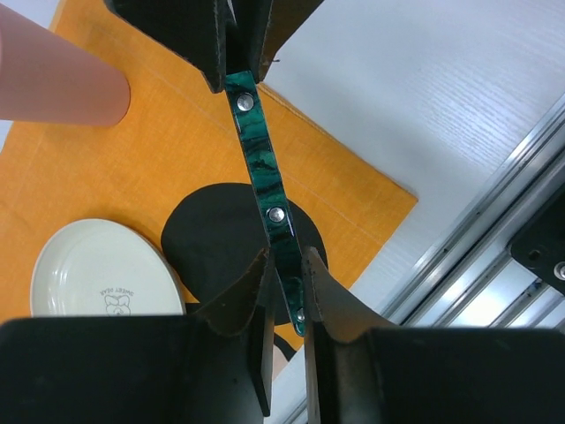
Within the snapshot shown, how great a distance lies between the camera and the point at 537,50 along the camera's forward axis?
0.776ft

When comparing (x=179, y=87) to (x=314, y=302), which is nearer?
(x=314, y=302)

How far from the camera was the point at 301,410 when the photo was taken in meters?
0.32

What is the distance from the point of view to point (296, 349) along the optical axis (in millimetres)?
310

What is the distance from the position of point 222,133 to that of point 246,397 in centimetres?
27.6

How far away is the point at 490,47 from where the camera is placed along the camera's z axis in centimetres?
24.5

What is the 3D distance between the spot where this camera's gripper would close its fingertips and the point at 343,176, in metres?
0.15

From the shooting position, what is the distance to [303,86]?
291 millimetres

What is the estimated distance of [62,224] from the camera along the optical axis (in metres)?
0.39

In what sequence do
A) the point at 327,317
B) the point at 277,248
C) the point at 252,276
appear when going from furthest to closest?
the point at 277,248, the point at 252,276, the point at 327,317

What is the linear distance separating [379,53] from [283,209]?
199mm

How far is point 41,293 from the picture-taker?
1.242 ft

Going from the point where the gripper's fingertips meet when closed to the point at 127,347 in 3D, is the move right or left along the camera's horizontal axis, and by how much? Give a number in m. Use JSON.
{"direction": "left", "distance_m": 0.016}

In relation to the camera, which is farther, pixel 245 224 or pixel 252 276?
pixel 245 224

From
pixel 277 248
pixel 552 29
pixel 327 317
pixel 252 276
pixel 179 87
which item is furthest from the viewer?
pixel 179 87

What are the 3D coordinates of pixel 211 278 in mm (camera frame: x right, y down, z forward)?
(-72, 63, 331)

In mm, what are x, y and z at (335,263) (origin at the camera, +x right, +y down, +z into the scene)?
(40, 43, 291)

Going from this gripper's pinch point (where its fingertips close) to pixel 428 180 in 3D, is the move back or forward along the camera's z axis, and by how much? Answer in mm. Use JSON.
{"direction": "forward", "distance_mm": 116}

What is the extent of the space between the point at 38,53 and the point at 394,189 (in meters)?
0.28

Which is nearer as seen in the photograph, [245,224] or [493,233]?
[493,233]

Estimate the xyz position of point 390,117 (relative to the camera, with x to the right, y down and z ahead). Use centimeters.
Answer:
(8.1, -7.5, 27.0)

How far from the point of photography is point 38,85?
0.834 feet

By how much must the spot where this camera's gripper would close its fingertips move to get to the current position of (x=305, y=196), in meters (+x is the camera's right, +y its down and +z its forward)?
(0.014, -0.033, 0.145)

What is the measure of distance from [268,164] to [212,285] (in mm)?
231

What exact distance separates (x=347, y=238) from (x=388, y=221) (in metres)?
0.04

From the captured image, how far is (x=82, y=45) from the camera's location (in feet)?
1.18
